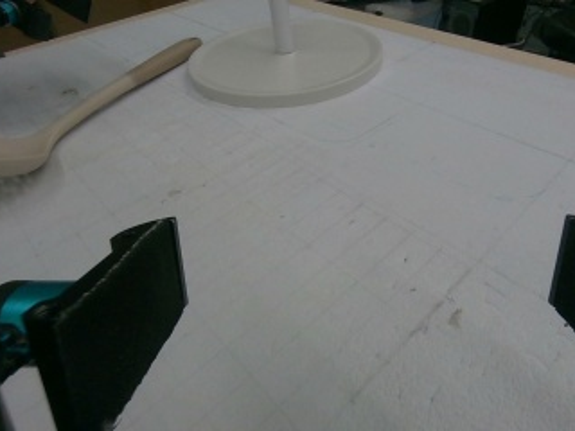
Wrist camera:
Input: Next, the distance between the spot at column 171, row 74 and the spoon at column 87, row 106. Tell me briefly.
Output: Around 9.9 cm, point to point.
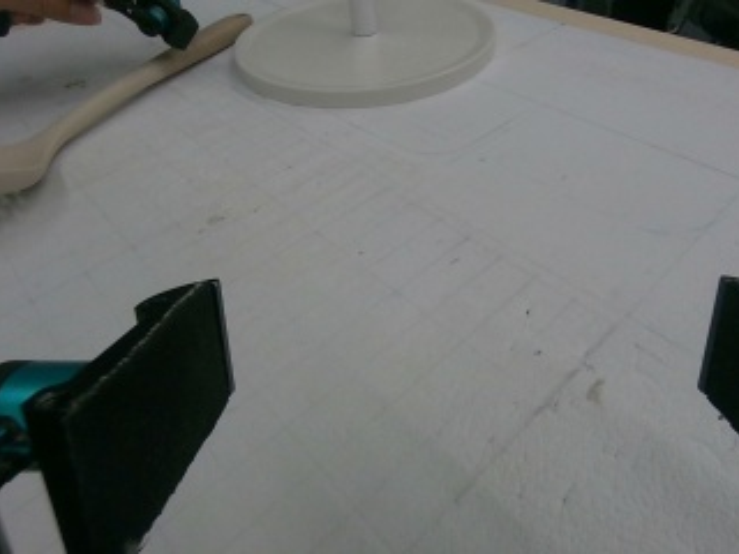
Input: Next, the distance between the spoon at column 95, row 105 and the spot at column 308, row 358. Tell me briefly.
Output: Around 27.3 cm, point to point.
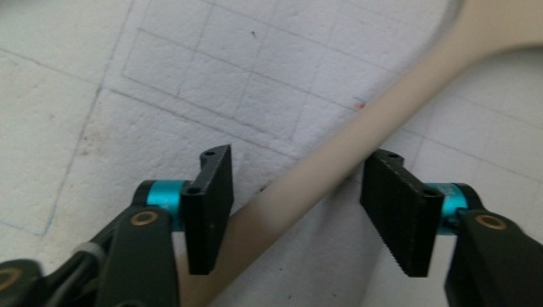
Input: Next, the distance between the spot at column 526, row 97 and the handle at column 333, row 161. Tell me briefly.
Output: Around 8.6 cm, point to point.
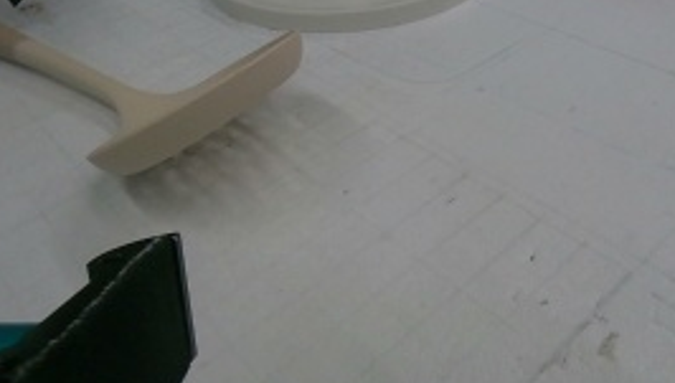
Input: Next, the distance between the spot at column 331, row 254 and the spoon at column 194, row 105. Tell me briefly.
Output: Around 8.3 cm, point to point.
